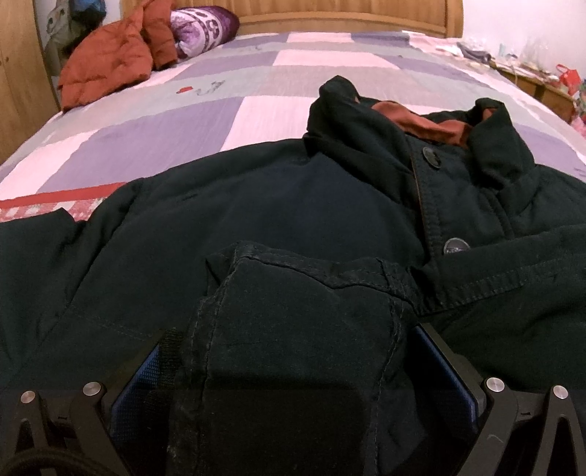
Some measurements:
Q: What's farther from the viewpoint: the spot at x=330, y=271 or the spot at x=391, y=46?
A: the spot at x=391, y=46
Q: Find the distance between the spot at x=275, y=290 and the camera.
A: 8.5cm
Q: How far is the spot at x=340, y=89 away from the spot at x=367, y=275?
A: 16.8cm
Q: Which is at a greater distance from the camera, the spot at x=340, y=89 or the spot at x=367, y=275?
A: the spot at x=340, y=89
